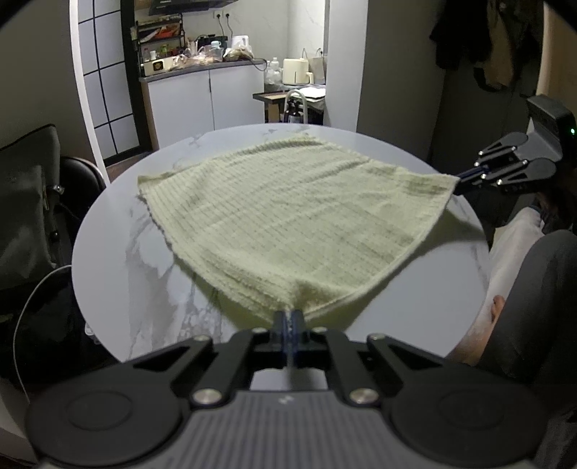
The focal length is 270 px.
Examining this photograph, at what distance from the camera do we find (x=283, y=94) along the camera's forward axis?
148.1 cm

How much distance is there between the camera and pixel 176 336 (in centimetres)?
18.7

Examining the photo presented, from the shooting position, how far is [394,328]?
0.195m

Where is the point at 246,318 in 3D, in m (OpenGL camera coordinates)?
(-0.030, -0.048, -0.199)

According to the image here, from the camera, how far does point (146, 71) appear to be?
142.7cm

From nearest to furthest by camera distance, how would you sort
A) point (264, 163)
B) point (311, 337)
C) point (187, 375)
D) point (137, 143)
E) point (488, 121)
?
point (187, 375) → point (311, 337) → point (264, 163) → point (488, 121) → point (137, 143)

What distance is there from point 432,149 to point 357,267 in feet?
6.307

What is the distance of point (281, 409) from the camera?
0.057m

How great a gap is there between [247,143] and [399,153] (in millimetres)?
293

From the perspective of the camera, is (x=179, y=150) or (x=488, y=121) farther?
(x=488, y=121)

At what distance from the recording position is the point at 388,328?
0.195 meters

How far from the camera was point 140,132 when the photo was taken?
6.673 feet

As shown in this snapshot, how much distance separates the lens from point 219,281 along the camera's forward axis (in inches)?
8.59

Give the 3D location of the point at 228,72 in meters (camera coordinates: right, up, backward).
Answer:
(-0.447, 1.432, -1.689)

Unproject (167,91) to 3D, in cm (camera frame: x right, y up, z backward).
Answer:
(-86.6, 120.4, -154.2)

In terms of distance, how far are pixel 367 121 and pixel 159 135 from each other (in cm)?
150.8

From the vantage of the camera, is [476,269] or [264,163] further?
[264,163]

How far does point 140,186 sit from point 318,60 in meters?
2.307

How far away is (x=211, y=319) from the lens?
0.201 m

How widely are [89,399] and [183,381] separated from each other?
0.094ft

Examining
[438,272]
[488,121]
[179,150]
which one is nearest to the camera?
[438,272]

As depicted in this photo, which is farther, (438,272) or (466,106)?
(466,106)

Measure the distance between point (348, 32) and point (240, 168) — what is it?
1109 mm
